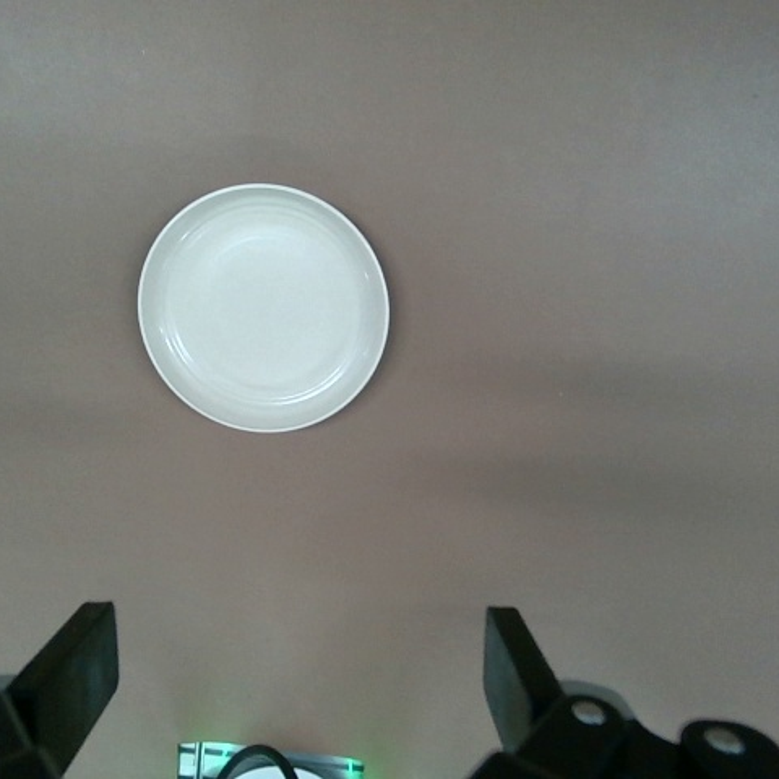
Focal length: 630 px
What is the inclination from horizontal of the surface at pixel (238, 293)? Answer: about 1°
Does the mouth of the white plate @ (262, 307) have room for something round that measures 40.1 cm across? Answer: no
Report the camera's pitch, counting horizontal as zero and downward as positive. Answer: about 73°
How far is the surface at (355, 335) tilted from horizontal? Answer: about 22°
